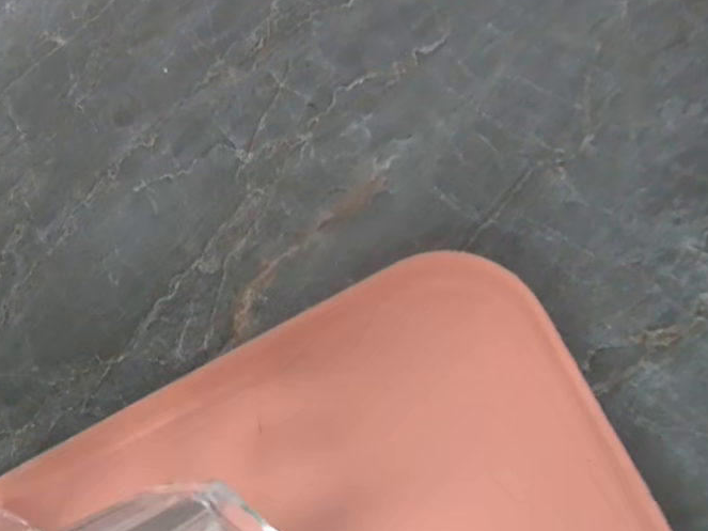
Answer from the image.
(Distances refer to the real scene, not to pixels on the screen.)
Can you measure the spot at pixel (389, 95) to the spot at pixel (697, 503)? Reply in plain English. In the real scene, the spot at pixel (389, 95) and the spot at pixel (697, 503) are separated by 0.164 m, point to point.
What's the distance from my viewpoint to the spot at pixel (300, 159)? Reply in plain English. Looking through the camera, the spot at pixel (300, 159) is about 0.303 m away.
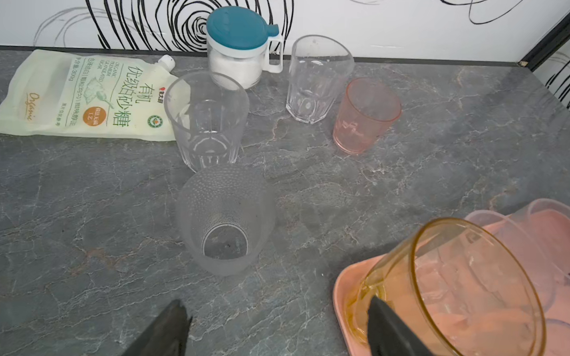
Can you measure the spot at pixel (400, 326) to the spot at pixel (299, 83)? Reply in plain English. In the real scene, the spot at pixel (400, 326) and the spot at pixel (299, 83) are separated by 0.317 m, point to point.
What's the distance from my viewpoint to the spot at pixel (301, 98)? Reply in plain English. Looking through the camera, the spot at pixel (301, 98) is about 0.370 m away.
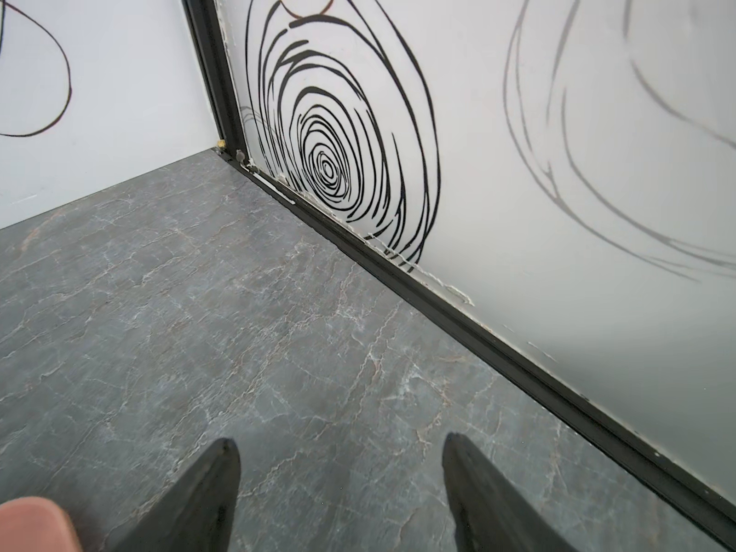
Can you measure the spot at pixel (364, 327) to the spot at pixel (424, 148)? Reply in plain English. In the real scene, the spot at pixel (364, 327) and the spot at pixel (424, 148) are separated by 0.144 m, point to point.
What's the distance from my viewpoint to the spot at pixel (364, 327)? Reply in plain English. Looking through the camera, the spot at pixel (364, 327) is about 0.243 m away.
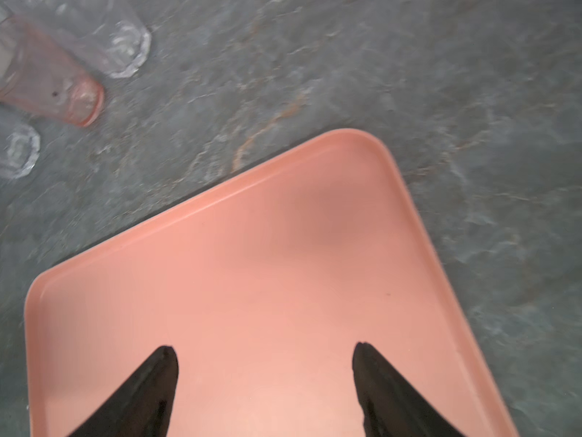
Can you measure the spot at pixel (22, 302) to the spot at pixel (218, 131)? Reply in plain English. In the real scene, the spot at pixel (22, 302) and the spot at pixel (218, 131) are separated by 0.301 m, point to point.
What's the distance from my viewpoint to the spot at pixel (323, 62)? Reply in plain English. Looking through the camera, the spot at pixel (323, 62) is about 0.207 m away.
